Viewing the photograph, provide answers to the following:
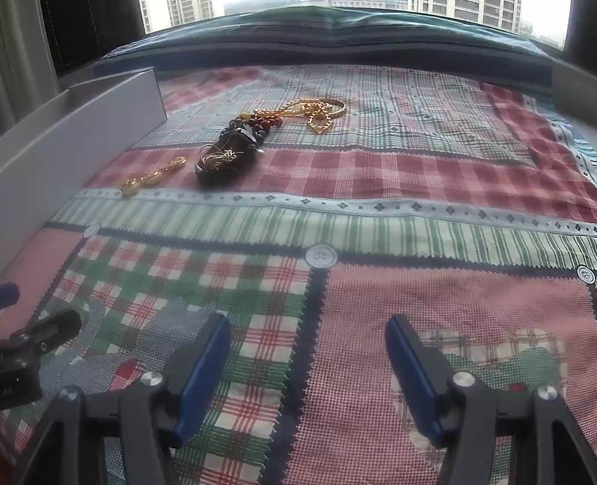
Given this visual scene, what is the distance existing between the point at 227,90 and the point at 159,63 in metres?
0.293

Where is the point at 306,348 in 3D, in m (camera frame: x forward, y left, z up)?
(0.179, -0.005, -0.065)

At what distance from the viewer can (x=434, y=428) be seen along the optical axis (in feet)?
0.208

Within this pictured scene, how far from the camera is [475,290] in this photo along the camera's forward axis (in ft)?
0.634

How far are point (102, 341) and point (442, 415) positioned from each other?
22.6 centimetres

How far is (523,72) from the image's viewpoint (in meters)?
0.451

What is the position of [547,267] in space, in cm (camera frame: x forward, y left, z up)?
(19.8, -21.4, -2.3)

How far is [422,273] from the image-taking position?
0.208 m

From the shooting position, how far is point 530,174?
0.935ft

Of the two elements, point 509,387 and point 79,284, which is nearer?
point 509,387

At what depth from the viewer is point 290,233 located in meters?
0.247

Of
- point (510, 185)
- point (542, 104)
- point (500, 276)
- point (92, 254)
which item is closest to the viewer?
point (500, 276)

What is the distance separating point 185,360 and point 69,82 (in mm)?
1126

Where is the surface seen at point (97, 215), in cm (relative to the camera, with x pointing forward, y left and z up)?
(29.4, 23.0, 2.9)

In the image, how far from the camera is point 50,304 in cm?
21.1

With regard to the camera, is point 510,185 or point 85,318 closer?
point 85,318

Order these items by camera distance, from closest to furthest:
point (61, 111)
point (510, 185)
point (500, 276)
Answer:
point (500, 276) < point (510, 185) < point (61, 111)

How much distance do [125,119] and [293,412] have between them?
443 millimetres

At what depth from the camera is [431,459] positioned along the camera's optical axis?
12.3cm

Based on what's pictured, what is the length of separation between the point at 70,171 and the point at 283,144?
29.2 centimetres

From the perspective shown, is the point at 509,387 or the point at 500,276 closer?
the point at 509,387

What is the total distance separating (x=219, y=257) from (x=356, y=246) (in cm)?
10.7

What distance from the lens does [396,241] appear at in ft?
0.763
